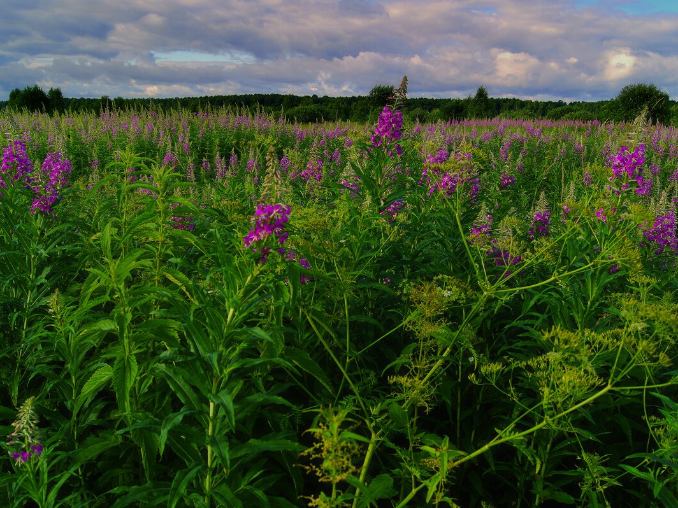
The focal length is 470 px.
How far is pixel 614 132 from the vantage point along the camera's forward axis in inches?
690

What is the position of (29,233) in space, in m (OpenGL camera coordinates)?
(-2.13, 0.14, -3.26)

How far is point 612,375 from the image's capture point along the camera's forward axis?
6.69ft

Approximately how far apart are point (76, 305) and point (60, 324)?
1.48 ft

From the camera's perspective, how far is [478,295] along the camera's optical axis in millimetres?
2523

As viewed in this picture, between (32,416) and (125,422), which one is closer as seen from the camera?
(32,416)

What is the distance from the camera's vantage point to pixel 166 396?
7.57 ft

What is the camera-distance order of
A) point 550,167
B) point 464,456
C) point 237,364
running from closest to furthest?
point 237,364 → point 464,456 → point 550,167

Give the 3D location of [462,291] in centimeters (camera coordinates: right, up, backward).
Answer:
(68, -21, -254)

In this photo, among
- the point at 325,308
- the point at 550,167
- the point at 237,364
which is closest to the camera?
the point at 237,364

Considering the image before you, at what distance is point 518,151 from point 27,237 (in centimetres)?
1396

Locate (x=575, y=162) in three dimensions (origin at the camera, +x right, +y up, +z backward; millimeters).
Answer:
(6713, 2599, -13121)

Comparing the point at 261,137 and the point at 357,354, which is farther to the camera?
the point at 261,137

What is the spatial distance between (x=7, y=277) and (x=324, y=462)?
8.28 feet

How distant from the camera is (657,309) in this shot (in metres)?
2.19

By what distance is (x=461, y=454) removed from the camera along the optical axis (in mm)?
2079

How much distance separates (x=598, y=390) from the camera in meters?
2.91

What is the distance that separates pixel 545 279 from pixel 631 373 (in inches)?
33.9

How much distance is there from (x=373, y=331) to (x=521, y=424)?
1.10 metres

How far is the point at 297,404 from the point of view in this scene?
2.56 m

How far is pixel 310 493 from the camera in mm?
2541

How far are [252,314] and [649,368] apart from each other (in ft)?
7.43

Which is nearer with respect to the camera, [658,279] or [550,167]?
[658,279]
